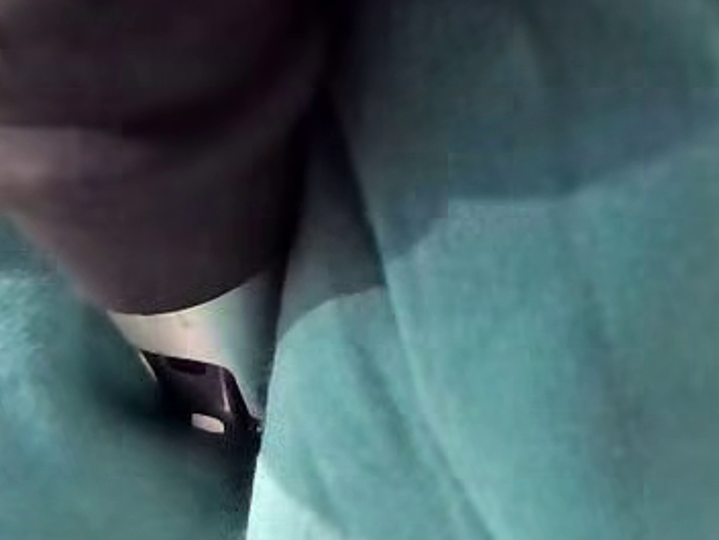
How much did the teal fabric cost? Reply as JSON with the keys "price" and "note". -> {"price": null, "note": "The photo doesn't show what the fabric cost, so I can't tell."}
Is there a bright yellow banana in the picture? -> No, there is no banana in view.
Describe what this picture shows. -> It is a blurry close-up of teal fabric with folds and shadows, next to a dark rounded shape with a pale area and a small black piece below it.
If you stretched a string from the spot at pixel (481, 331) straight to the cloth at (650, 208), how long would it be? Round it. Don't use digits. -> two centimetres
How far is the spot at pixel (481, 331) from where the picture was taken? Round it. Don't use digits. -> seven centimetres
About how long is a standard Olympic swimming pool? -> 50 metres
